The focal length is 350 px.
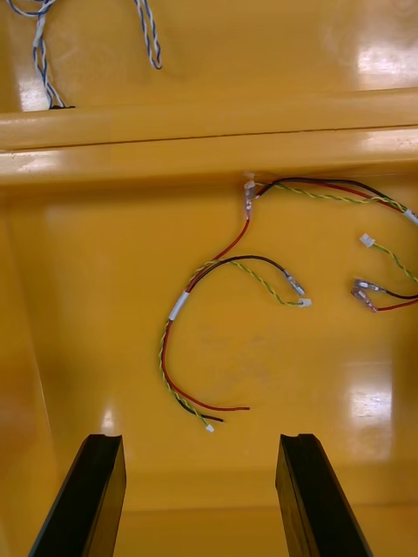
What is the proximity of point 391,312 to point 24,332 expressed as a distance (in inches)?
10.30

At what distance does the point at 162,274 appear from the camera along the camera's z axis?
0.236m

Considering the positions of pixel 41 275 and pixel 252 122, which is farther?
pixel 41 275

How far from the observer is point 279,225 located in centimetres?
22.6

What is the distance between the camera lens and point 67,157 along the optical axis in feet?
0.511

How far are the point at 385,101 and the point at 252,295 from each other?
5.30 inches

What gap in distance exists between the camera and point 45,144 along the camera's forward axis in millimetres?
154

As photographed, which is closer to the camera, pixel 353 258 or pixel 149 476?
pixel 353 258

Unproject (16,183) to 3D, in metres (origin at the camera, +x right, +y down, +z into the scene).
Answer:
(-0.086, -0.044, 0.158)

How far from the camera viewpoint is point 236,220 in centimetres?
22.5

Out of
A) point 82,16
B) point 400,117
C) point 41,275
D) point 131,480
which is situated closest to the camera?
point 400,117

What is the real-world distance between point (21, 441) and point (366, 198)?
287 millimetres

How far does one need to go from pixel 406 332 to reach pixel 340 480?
0.137 metres

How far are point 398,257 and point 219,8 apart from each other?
190mm

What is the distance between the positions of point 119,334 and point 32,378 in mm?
76

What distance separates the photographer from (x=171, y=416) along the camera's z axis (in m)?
0.265

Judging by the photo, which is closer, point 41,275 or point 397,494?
point 41,275

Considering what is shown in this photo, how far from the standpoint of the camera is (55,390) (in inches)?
10.26

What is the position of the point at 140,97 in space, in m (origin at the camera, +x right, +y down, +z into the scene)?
(-0.037, -0.109, 0.207)

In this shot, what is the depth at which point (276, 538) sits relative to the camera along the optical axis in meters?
0.269

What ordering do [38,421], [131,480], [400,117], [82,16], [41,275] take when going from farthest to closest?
[131,480], [38,421], [41,275], [82,16], [400,117]

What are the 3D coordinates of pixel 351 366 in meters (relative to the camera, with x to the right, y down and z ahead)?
(0.111, 0.066, 0.253)

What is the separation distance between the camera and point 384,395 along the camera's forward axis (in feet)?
0.850
